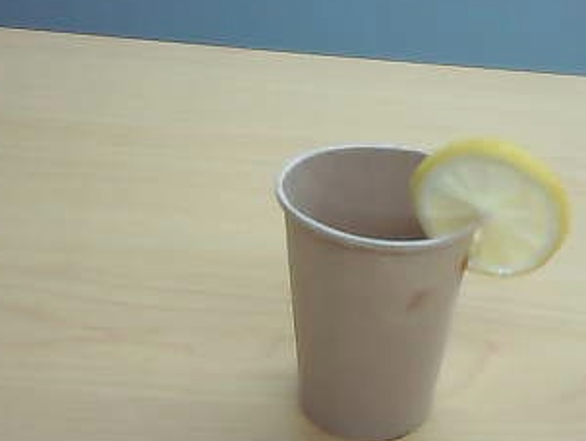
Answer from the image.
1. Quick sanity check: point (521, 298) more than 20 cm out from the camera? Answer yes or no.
yes
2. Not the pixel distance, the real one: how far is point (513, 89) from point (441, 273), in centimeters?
41.2 cm
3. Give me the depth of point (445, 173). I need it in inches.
11.2 in
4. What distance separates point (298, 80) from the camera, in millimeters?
666 mm
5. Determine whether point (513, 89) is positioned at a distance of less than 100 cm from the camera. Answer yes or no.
yes
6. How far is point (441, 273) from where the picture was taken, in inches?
11.3 in
